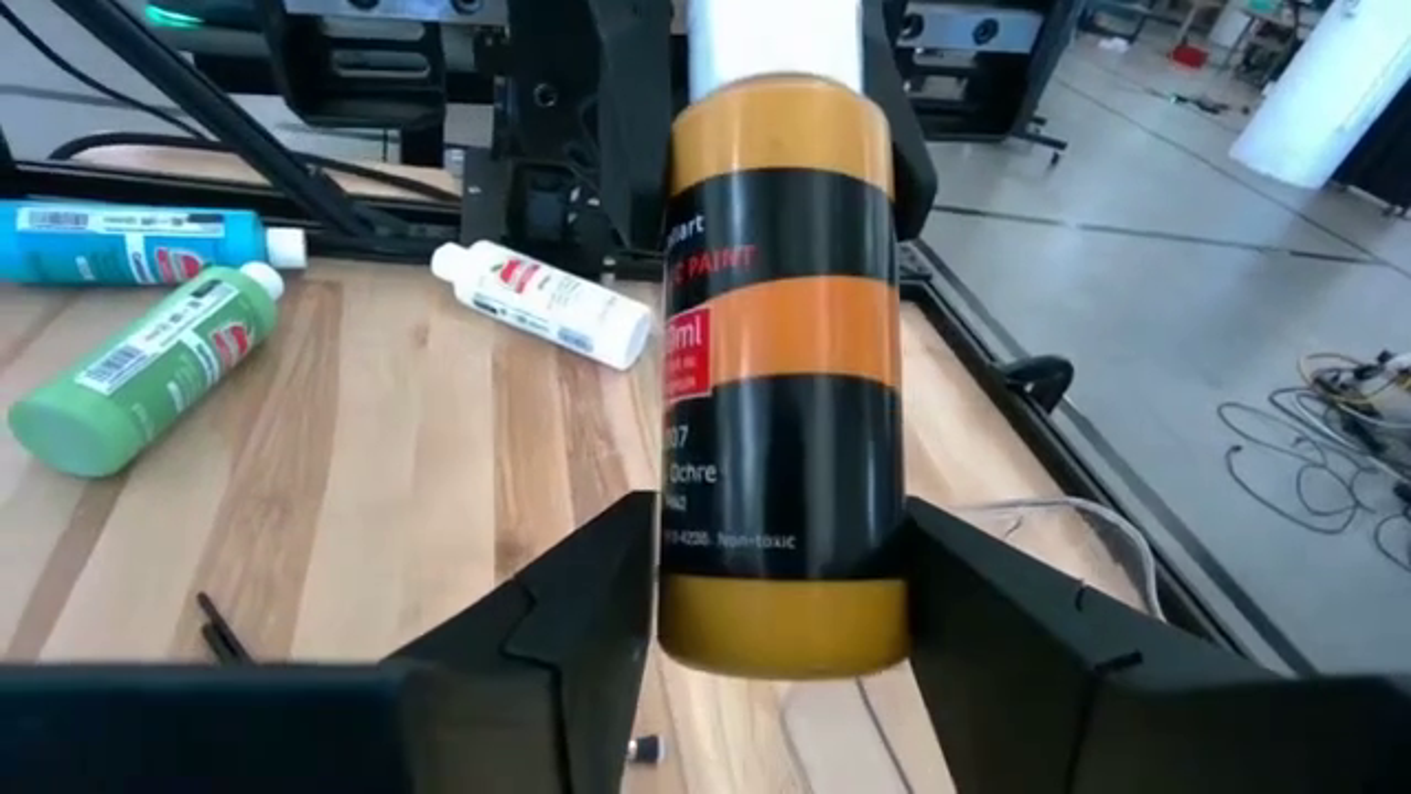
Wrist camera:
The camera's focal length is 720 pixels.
Need the white bottle @ (512, 287)'s length.
approximately 16.7 cm
How much is the width of the white bottle @ (512, 287)?
approximately 4.6 cm
If I drew a straight line from the white cap @ (752, 36) to the ochre paint bottle @ (781, 422), how long would it be?
approximately 5.8 cm
